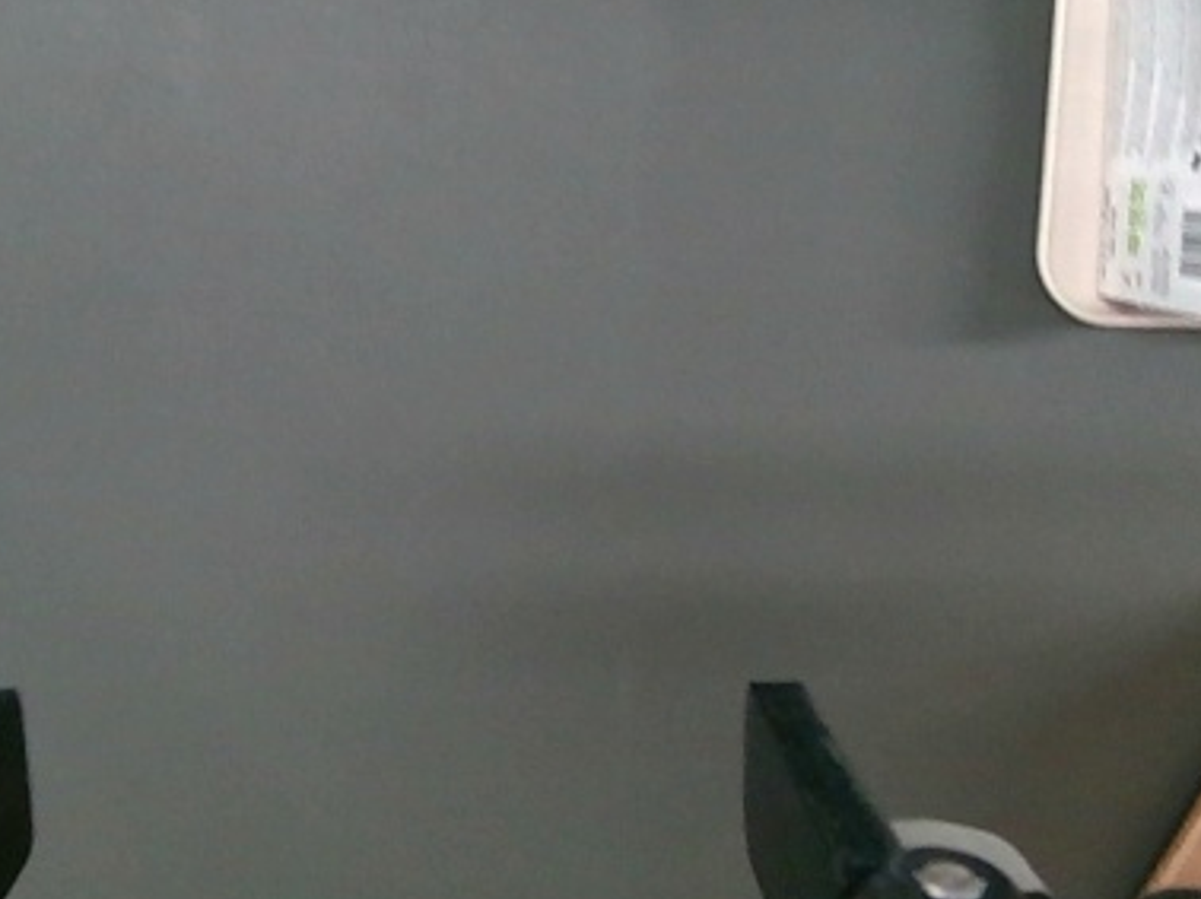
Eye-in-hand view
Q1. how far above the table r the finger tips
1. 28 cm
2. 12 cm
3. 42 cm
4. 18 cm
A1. 3

